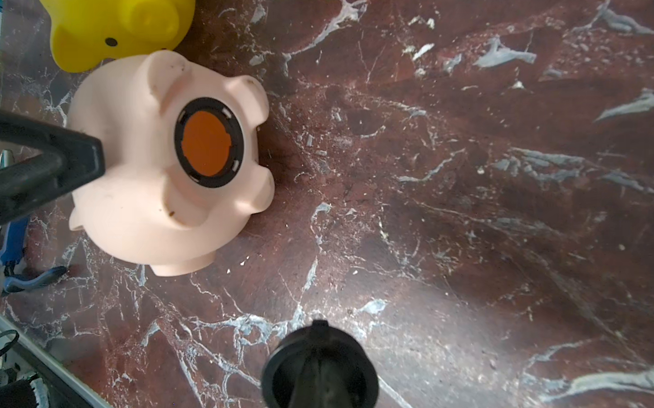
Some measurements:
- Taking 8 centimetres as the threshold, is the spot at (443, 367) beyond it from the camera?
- Yes
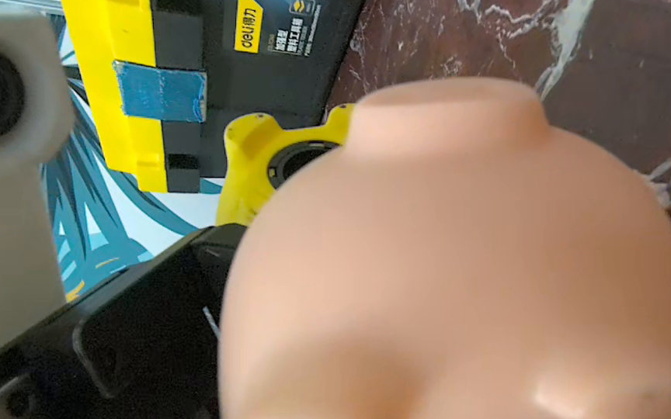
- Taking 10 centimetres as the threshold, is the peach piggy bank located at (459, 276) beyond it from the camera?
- No
